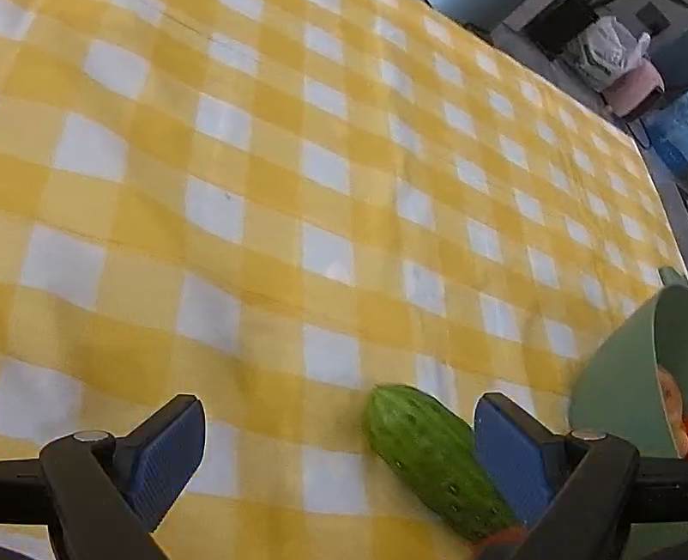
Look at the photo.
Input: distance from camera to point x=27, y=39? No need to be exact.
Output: The distance from the camera to point x=27, y=39 is 26 cm.
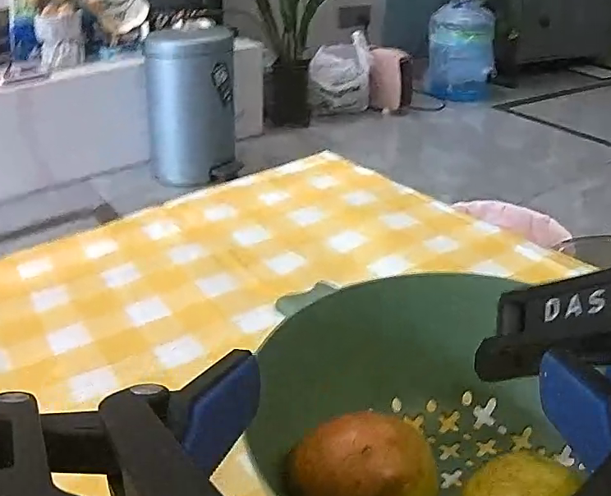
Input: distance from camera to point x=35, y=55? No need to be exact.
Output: The distance from the camera to point x=35, y=55 is 168 cm.
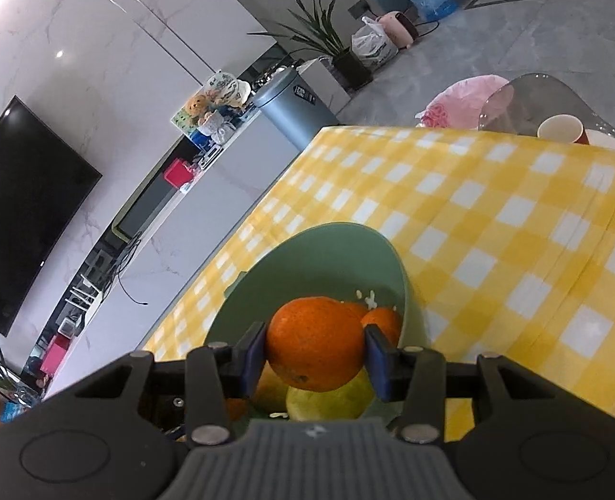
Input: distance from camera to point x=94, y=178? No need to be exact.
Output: The distance from the camera to point x=94, y=178 is 163 cm.
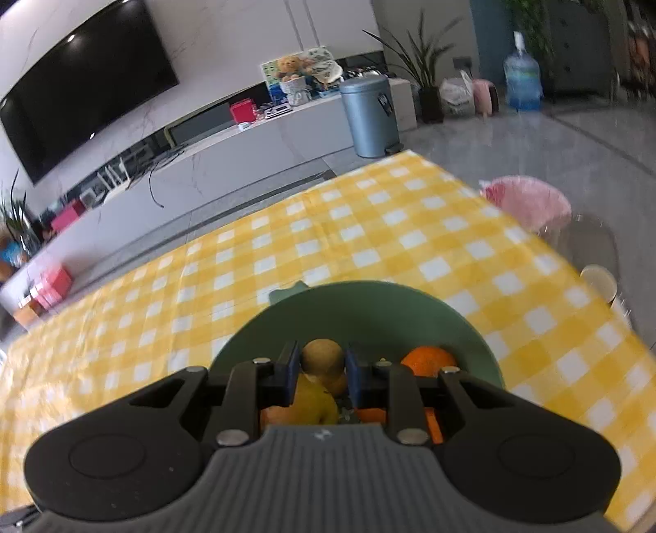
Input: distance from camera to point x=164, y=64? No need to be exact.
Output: The distance from the camera to point x=164, y=64 is 122 cm.
